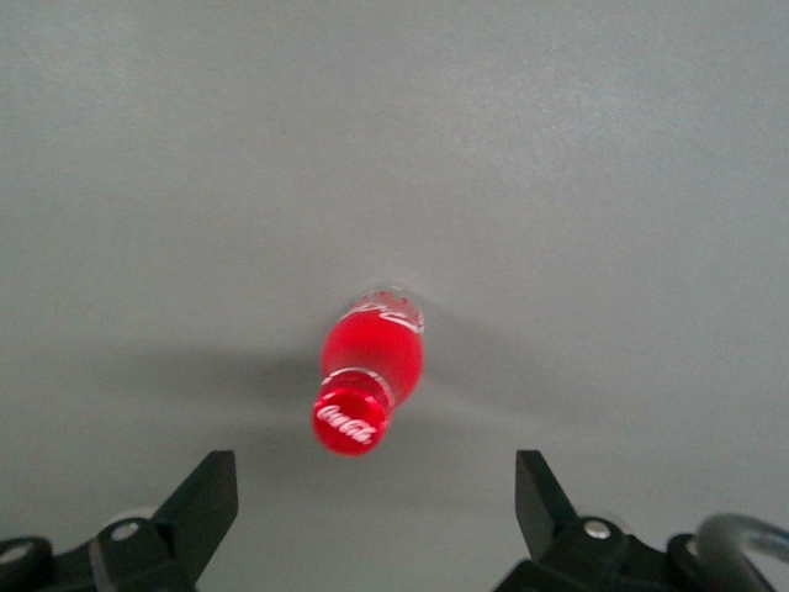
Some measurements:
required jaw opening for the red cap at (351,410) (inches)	1
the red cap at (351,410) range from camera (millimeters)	150
